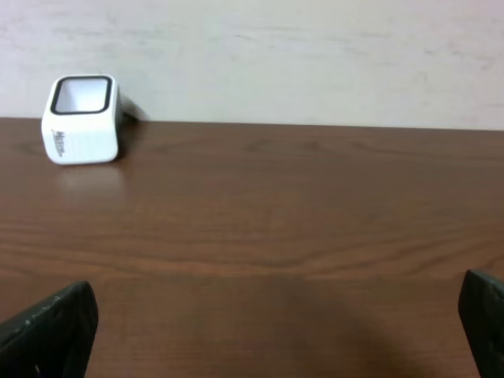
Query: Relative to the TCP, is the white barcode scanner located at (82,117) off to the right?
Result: No.
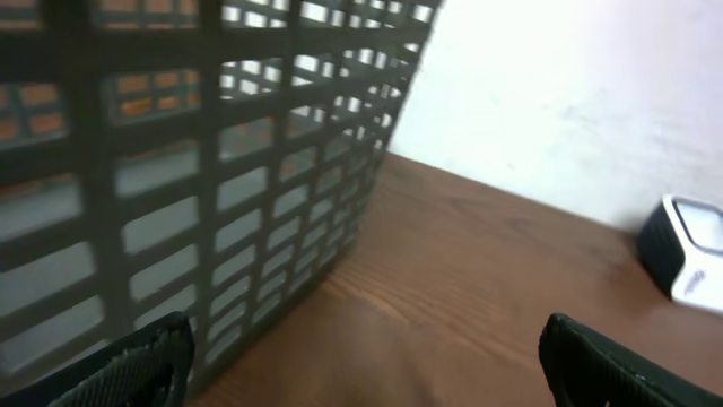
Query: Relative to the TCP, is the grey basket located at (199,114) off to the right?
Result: No.
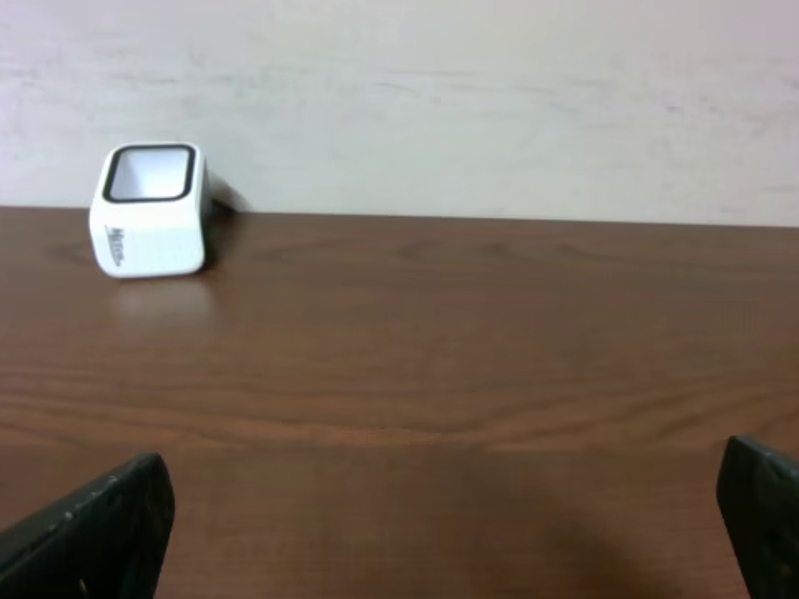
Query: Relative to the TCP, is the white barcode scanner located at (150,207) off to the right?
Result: No.
